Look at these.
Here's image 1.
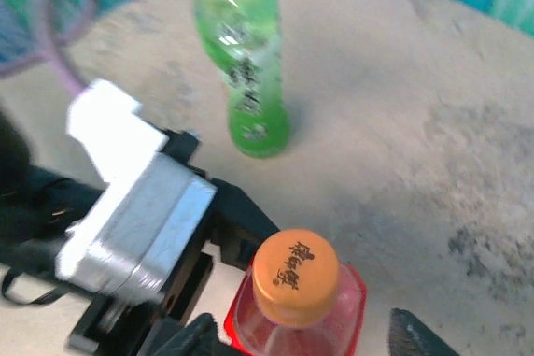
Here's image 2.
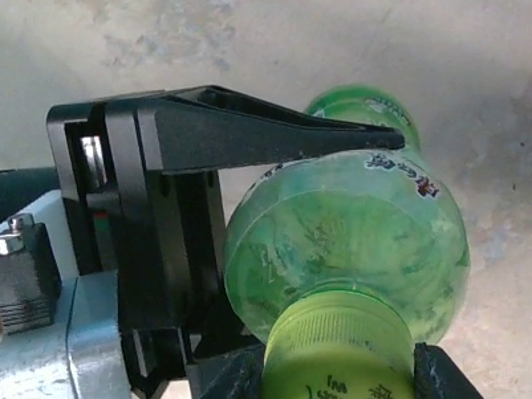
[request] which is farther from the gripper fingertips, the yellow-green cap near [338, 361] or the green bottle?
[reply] the green bottle
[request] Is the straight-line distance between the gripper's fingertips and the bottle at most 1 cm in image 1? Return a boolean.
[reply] false
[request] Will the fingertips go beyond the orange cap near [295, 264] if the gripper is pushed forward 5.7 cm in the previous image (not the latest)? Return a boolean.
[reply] true
